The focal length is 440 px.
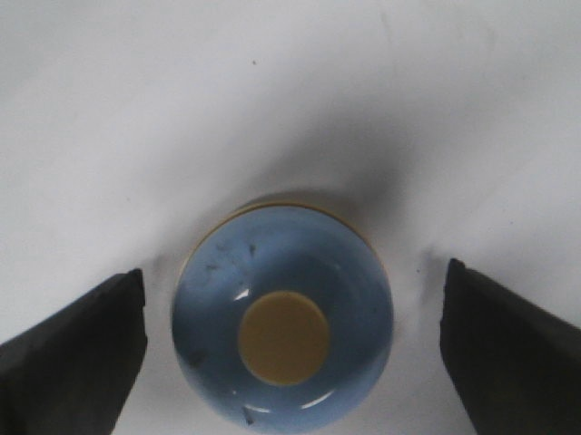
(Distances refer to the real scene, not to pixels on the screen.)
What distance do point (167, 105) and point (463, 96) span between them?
0.095 meters

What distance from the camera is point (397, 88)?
0.475ft

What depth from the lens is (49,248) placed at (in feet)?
0.454

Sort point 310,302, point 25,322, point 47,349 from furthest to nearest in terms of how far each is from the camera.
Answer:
point 25,322
point 310,302
point 47,349

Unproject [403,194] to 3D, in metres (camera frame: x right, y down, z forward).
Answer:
(0.036, -0.001, 0.143)

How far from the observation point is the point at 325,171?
143mm

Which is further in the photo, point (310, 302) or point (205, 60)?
point (205, 60)

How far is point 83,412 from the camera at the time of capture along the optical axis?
0.080m

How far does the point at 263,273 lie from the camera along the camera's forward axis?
4.12 inches

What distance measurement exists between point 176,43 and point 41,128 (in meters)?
0.050

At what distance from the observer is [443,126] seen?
0.474 feet

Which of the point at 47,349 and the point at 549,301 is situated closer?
the point at 47,349

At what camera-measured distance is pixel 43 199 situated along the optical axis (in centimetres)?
13.9

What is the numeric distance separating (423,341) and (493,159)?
0.205 feet

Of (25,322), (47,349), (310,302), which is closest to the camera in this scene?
(47,349)

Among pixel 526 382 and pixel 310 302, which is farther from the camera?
pixel 310 302

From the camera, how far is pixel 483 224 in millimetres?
143

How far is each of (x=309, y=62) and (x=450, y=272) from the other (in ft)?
0.259

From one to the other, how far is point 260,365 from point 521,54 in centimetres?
12.7

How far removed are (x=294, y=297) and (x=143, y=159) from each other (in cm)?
7.2

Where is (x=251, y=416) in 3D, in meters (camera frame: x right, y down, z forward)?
(-0.009, 0.051, 0.103)

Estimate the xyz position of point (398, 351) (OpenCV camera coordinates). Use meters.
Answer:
(0.033, 0.048, 0.140)

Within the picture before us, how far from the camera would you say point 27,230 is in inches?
5.46
